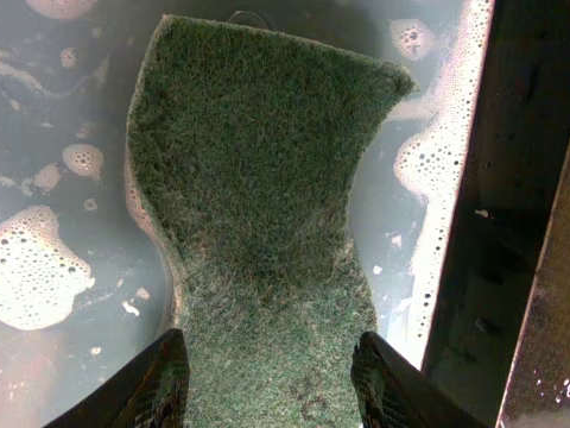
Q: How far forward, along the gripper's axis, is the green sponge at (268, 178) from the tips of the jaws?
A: Still 26 mm.
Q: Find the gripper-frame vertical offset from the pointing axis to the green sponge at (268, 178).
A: It's 35 mm up.
